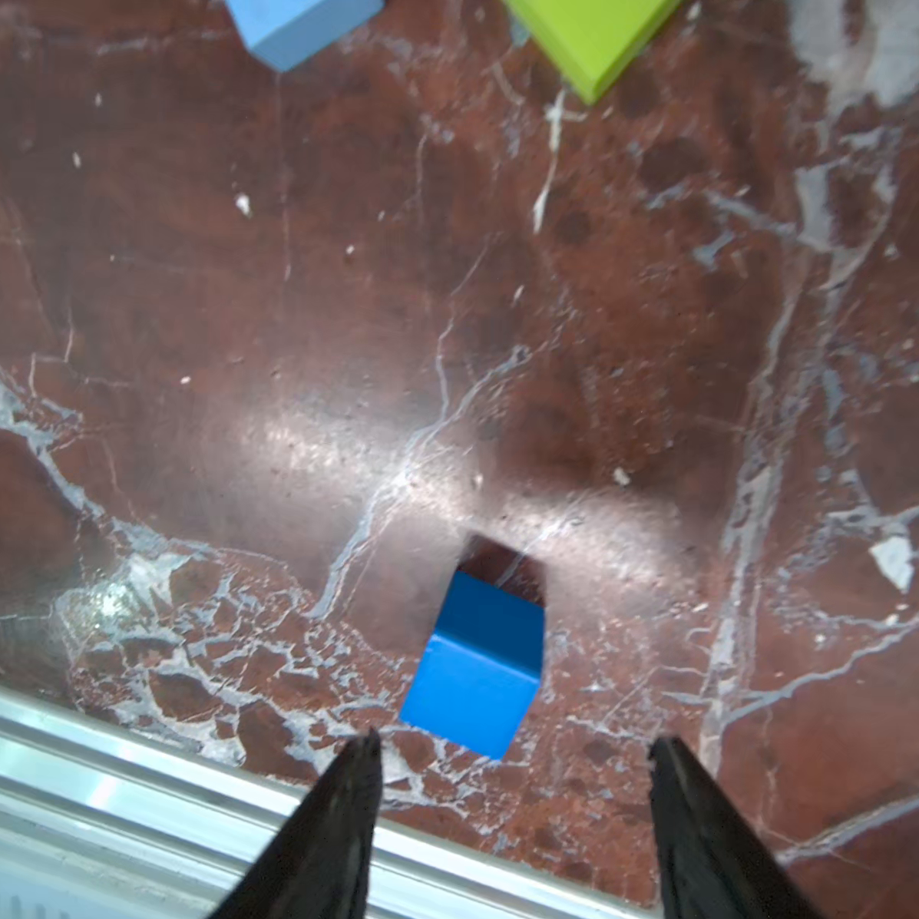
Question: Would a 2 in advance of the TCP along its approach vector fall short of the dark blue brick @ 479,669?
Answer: No

